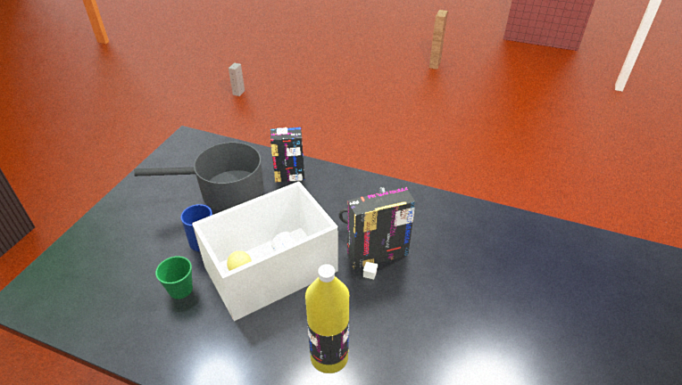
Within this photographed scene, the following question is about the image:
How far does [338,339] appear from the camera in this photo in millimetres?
1043

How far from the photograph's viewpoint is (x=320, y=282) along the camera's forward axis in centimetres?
96.2

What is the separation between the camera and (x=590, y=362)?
3.780 ft

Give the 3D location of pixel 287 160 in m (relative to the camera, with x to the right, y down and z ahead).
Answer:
(-0.166, -0.098, 1.567)

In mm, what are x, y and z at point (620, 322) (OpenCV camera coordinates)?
(679, 316, 1231)

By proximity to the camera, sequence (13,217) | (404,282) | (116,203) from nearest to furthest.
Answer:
1. (404,282)
2. (116,203)
3. (13,217)

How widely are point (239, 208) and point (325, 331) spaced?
0.43 metres

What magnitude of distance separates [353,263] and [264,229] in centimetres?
26.0

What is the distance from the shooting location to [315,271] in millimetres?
1294

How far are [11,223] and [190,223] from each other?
1.44 metres

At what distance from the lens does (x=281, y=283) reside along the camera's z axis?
1.25m

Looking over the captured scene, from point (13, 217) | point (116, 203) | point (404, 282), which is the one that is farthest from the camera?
point (13, 217)

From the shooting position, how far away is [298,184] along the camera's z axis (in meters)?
1.35

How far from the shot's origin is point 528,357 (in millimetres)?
1160

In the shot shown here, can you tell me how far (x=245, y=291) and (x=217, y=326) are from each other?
0.12 m

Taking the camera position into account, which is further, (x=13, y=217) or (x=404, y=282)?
(x=13, y=217)

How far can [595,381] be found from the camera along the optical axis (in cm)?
111.7

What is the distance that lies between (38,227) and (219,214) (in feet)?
5.51

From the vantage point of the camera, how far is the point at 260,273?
1.18m

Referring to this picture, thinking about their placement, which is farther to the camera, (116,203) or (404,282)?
(116,203)

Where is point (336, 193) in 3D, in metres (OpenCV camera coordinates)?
(-0.016, 0.004, 1.578)

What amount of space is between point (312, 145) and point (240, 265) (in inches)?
67.94
